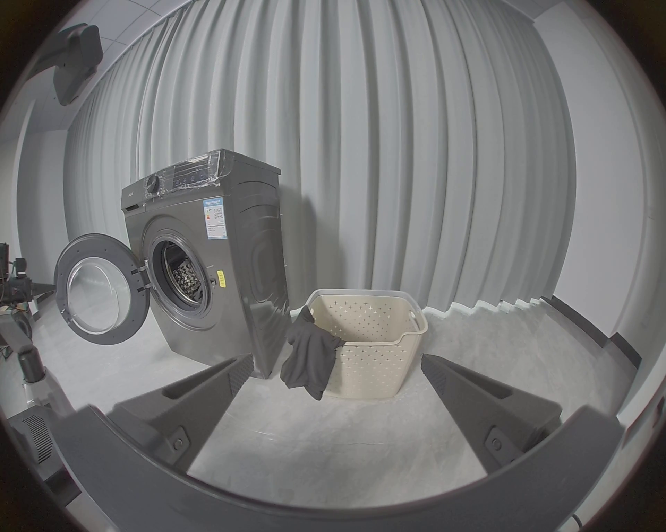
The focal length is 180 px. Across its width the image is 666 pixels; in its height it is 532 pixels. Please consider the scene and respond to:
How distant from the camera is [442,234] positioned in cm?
96.8

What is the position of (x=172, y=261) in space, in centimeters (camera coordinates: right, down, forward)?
(-77.8, -1.8, 68.6)

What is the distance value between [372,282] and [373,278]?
0.028 meters

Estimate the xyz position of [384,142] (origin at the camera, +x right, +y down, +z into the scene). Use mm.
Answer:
(262, -636, 802)

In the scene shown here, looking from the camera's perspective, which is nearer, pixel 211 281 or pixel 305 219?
pixel 211 281

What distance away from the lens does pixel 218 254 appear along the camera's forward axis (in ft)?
1.510

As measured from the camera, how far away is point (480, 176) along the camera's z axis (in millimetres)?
817

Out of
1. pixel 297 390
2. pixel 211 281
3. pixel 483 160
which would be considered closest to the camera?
pixel 211 281

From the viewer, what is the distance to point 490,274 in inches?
40.38

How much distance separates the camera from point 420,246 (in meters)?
0.967

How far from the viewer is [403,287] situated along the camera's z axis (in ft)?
3.550

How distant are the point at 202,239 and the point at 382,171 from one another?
877mm

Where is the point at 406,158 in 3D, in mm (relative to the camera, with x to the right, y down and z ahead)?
(365, -543, 792)

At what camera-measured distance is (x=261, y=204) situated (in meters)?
0.605

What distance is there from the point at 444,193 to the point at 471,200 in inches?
6.30

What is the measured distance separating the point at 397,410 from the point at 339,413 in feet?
0.703

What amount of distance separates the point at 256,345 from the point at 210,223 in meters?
0.441

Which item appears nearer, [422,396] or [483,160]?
[422,396]

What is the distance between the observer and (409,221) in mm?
960

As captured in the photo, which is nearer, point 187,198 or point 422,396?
point 187,198

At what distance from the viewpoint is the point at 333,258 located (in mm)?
1054

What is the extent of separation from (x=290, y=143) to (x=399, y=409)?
51.25 inches

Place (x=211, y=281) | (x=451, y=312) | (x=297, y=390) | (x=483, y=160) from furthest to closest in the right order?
(x=451, y=312) → (x=483, y=160) → (x=297, y=390) → (x=211, y=281)
